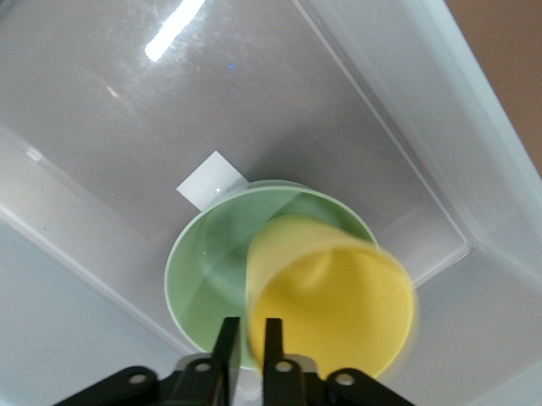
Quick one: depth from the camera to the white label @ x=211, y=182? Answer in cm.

22.4 centimeters

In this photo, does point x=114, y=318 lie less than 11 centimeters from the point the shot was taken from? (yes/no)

no

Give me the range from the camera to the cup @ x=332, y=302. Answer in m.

0.204 meters

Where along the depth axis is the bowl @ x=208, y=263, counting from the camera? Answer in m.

0.244 meters

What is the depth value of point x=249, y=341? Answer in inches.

5.9 inches

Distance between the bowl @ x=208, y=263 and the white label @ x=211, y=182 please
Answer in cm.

5.7 centimeters

